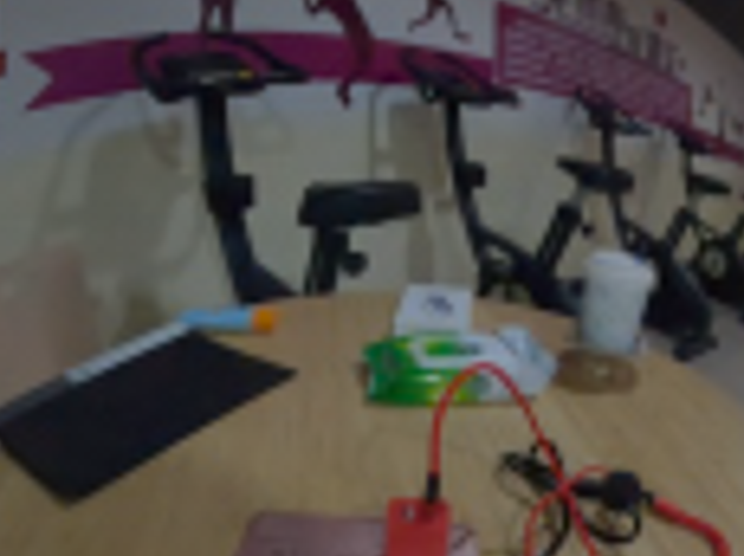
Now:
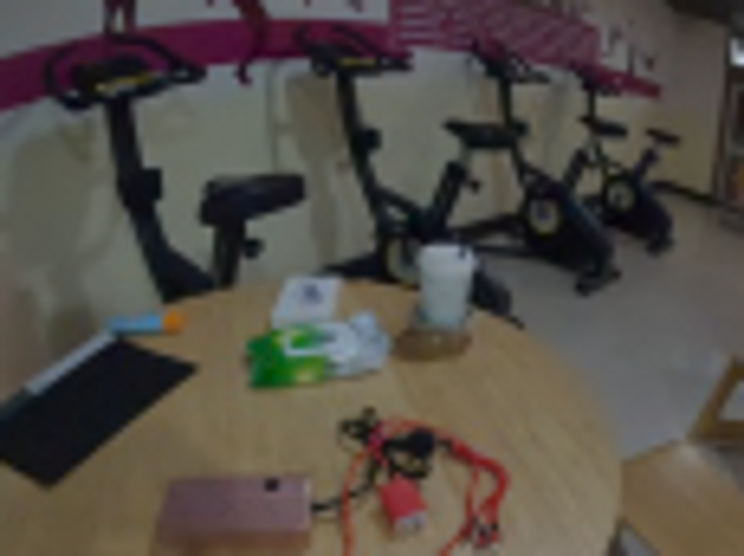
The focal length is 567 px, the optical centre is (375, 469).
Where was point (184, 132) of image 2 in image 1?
[279, 146]
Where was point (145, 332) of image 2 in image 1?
[228, 329]
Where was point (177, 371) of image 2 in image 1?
[268, 376]
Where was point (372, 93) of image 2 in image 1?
[477, 128]
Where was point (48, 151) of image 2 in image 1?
[131, 148]
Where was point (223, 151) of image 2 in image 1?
[320, 170]
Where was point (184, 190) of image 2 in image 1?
[276, 205]
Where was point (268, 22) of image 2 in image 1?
[372, 42]
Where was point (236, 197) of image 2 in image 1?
[342, 197]
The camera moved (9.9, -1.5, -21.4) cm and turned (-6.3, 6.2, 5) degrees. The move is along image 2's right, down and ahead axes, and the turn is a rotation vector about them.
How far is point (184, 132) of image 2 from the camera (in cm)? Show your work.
In image 1: (279, 146)
Lens distortion: too large to triangulate
Depth: about 196.1 cm
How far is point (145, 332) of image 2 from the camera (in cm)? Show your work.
In image 1: (228, 329)
Lens distortion: too large to triangulate
Depth: about 94.2 cm
